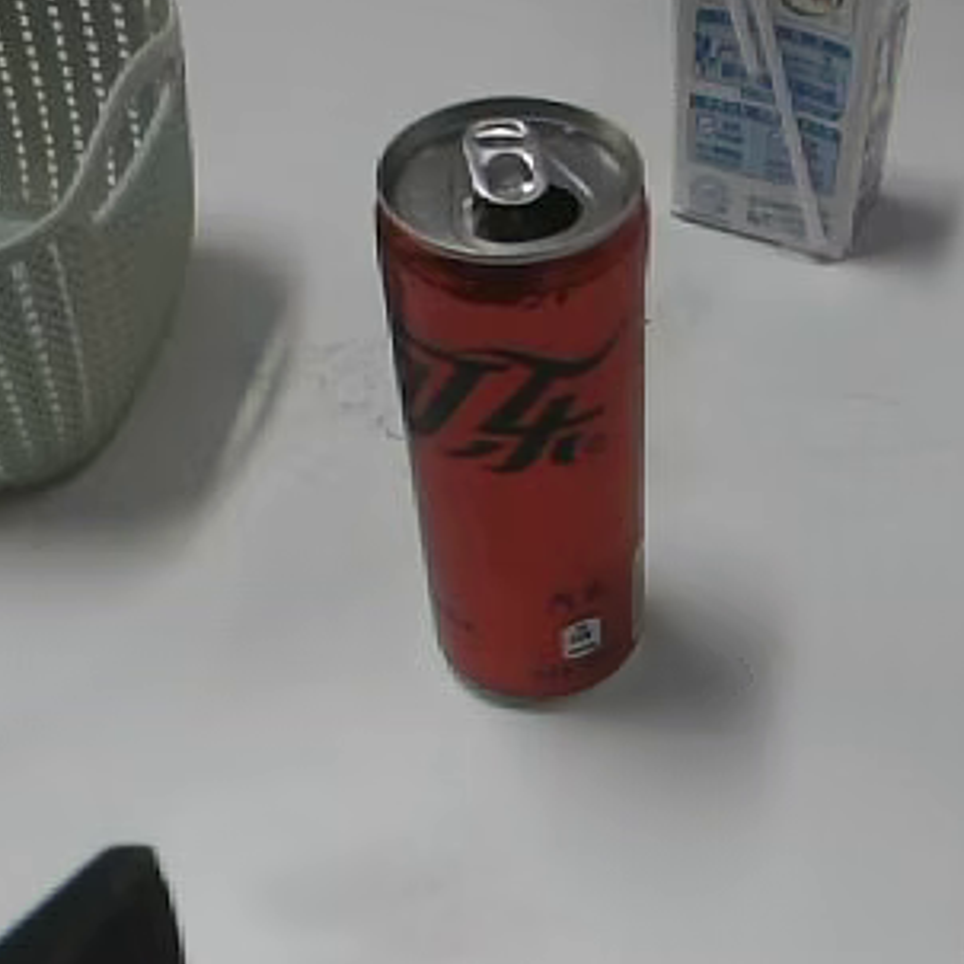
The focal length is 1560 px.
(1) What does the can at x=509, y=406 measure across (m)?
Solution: 0.056 m.
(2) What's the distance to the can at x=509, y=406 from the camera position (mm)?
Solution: 344 mm.
